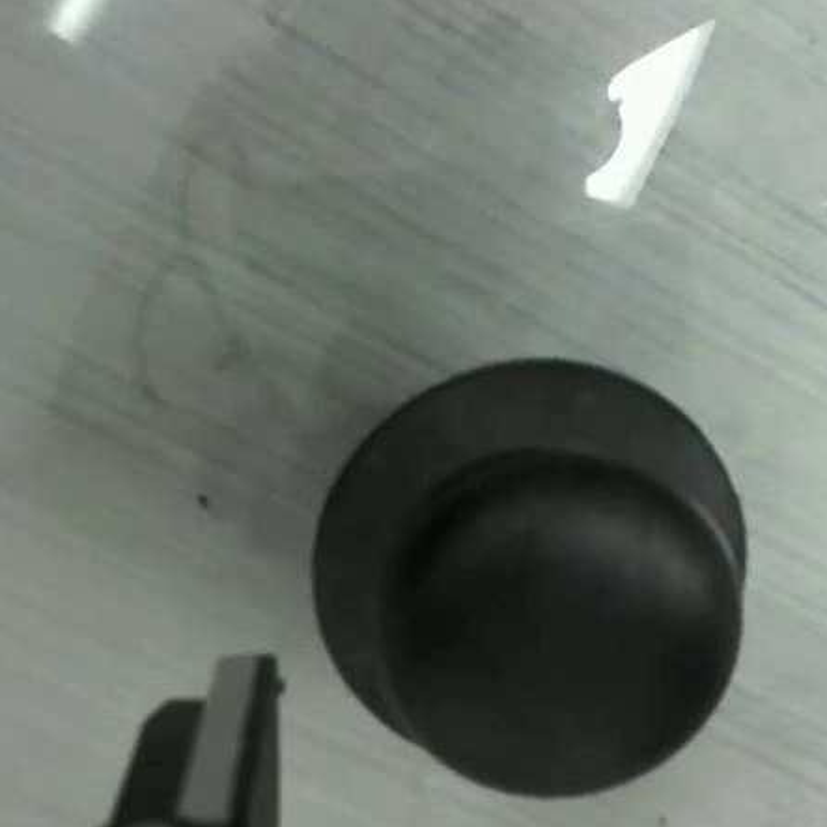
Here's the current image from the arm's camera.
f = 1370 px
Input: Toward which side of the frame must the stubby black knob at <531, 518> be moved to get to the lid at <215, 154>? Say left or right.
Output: Left
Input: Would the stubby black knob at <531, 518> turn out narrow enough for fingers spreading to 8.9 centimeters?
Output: Yes
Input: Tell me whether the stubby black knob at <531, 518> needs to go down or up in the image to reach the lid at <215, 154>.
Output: Up
